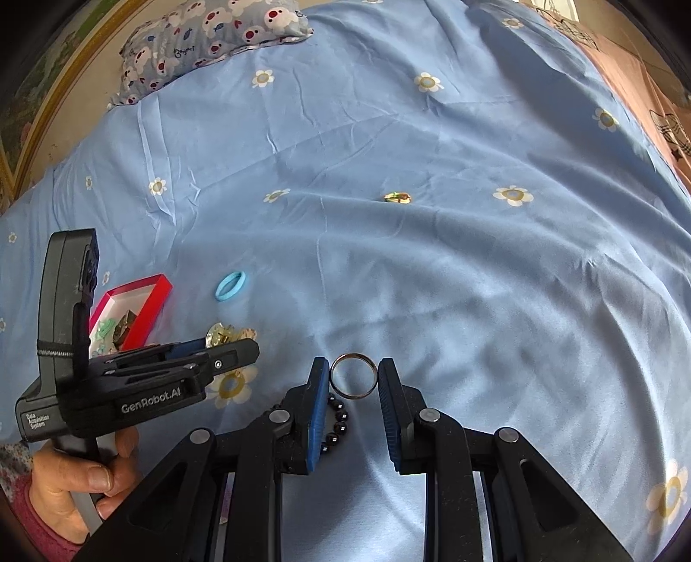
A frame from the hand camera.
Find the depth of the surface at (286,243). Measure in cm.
about 27.4 centimetres

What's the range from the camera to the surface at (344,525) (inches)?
about 3.5 inches

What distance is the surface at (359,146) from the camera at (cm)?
about 37.7 centimetres

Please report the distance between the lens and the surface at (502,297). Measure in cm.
about 15.8 centimetres

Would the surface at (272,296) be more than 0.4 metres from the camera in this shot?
nope

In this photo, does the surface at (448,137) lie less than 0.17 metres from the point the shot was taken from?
nope

